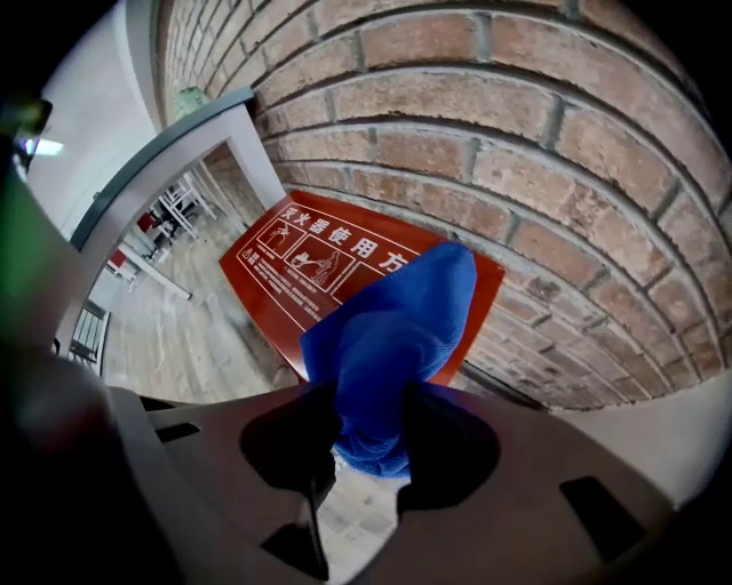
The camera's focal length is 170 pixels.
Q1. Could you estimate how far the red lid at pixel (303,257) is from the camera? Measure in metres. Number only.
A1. 0.195

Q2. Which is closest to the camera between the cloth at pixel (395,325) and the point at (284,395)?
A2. point at (284,395)

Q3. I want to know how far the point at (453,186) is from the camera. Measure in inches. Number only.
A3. 6.6

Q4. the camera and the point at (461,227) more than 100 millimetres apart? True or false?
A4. true

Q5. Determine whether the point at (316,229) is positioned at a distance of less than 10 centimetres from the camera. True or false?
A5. false

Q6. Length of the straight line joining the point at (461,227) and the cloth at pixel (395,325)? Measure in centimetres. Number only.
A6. 17.5

